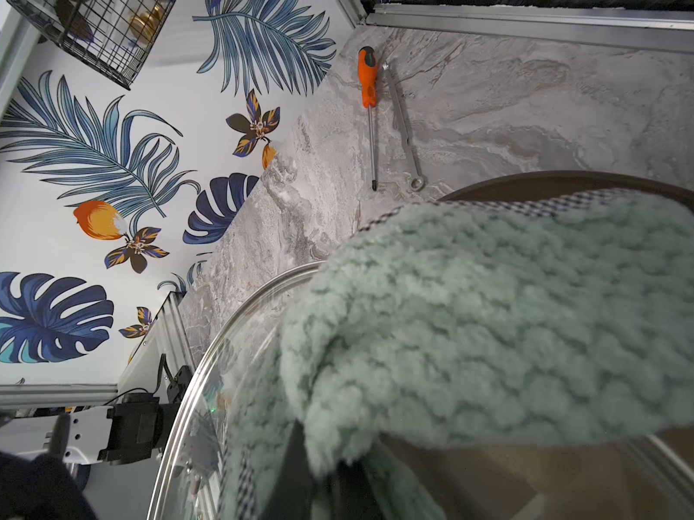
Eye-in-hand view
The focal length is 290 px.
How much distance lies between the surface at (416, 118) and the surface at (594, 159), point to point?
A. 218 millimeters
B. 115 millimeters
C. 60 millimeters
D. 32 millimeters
A

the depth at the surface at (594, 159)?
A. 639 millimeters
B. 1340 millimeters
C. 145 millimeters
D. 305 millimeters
D

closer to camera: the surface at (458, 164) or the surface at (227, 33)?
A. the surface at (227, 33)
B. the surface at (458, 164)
B

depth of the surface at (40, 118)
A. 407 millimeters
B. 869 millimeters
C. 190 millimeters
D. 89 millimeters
A

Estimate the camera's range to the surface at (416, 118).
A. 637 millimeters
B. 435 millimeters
B

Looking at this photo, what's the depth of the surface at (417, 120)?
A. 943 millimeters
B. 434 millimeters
B

